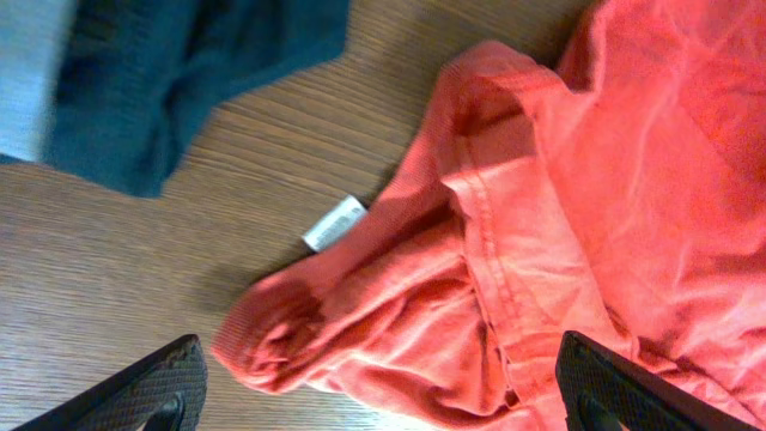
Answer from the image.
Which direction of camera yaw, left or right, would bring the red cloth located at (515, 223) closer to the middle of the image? Right.
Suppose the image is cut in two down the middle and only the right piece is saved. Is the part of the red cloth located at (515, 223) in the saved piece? Yes.
